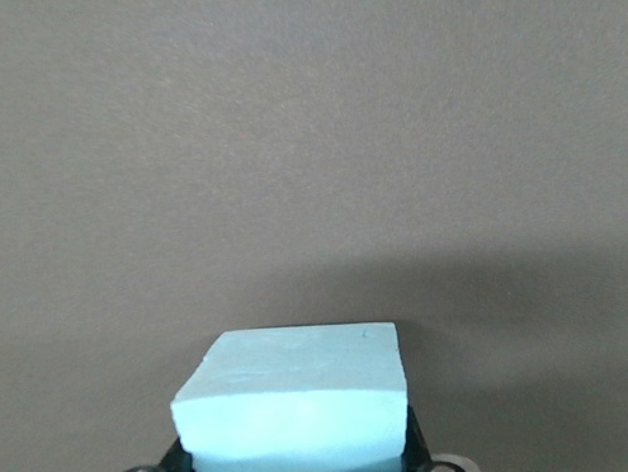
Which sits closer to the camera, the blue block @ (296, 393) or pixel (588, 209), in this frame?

the blue block @ (296, 393)

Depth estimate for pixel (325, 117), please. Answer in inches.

7.3 inches

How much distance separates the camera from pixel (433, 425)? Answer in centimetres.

18.9 centimetres

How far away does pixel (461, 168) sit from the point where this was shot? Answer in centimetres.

18.1 centimetres

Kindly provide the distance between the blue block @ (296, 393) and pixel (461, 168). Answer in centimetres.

10.5 centimetres

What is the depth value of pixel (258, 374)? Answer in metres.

0.137 metres

